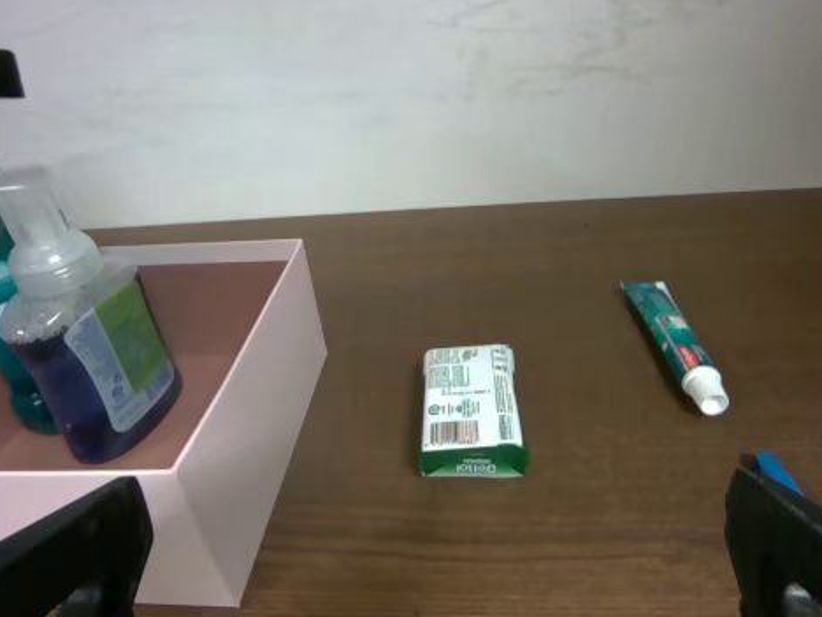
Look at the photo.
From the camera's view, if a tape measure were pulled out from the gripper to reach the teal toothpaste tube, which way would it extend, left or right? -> right
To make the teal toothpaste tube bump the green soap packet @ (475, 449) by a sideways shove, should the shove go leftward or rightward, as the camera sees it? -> leftward
